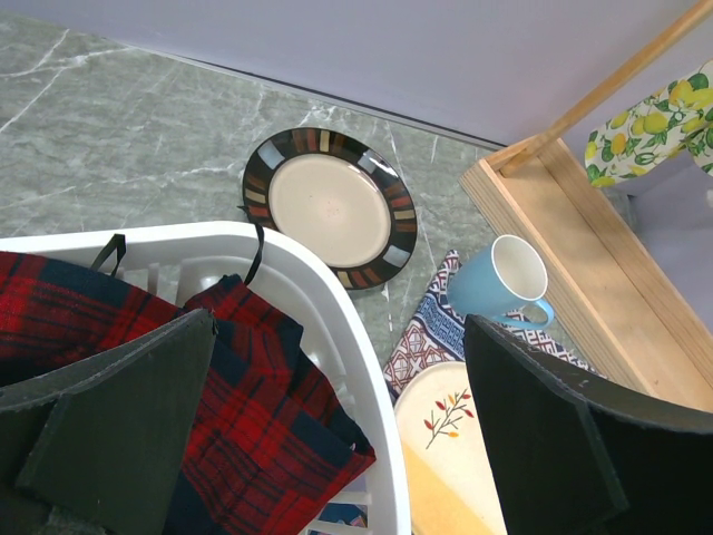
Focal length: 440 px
the spot at [85, 475] distance to camera (meters) ... 0.079
greater camera distance (the spot at [222, 37], the spot at [17, 318]) ... spot at [222, 37]
the spot at [284, 197] depth beyond the spot at [573, 473] (meters) ... 0.443
farther object (the spot at [686, 321] | the spot at [400, 386]) ... spot at [686, 321]
line length the spot at [284, 197] to the spot at [17, 318] (meters) ... 0.342
